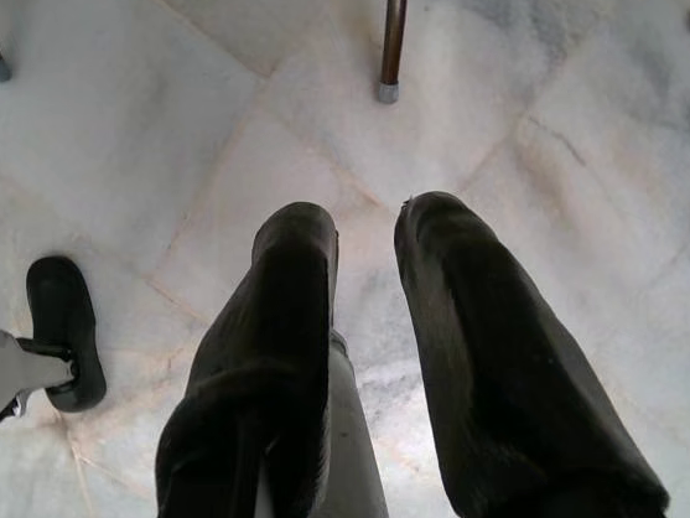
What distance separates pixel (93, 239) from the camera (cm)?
61.3

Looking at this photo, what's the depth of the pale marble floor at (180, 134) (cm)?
61.7

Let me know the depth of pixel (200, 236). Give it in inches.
24.5

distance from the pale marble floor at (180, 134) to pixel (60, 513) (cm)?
52.0

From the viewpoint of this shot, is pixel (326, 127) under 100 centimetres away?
Yes

